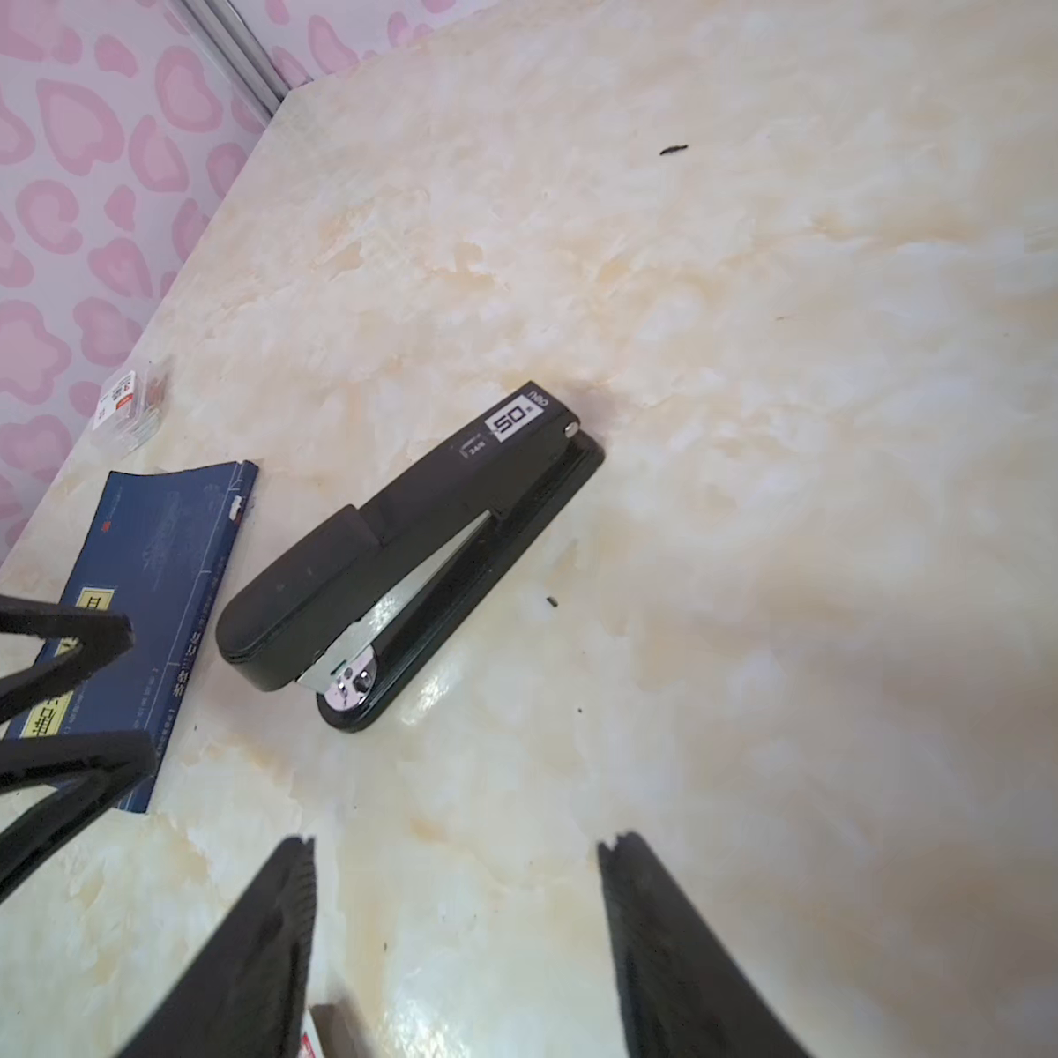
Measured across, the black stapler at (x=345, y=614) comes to 6 cm.
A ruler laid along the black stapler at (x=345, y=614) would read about 14 cm.
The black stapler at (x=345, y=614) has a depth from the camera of 20 cm.
